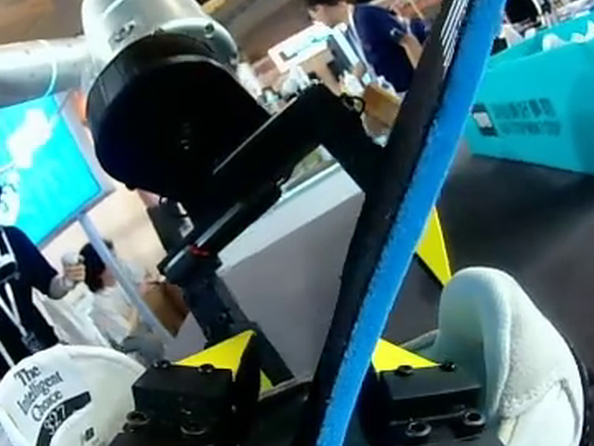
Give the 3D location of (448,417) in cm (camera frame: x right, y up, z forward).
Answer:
(3.6, -4.7, 6.9)

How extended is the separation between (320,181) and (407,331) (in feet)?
3.38

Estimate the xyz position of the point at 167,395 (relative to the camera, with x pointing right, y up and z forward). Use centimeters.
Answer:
(-3.2, -4.3, 7.4)

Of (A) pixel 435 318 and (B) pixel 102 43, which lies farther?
(A) pixel 435 318

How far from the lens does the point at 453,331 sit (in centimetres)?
10.7

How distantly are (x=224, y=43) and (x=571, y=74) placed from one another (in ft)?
1.02

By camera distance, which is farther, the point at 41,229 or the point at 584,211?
the point at 41,229

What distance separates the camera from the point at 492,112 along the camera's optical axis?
16.46 inches

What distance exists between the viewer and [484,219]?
0.35m

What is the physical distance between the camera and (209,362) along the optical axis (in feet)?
0.31

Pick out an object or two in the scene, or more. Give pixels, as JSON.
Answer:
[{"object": "insole", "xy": [417, 165]}]

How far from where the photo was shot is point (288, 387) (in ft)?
0.42

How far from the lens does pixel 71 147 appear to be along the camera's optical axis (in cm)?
119.1

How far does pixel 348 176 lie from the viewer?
1262 mm

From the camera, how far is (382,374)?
0.08 meters

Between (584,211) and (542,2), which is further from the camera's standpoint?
(542,2)

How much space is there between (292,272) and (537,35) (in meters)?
0.67

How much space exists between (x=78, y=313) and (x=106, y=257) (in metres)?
0.38
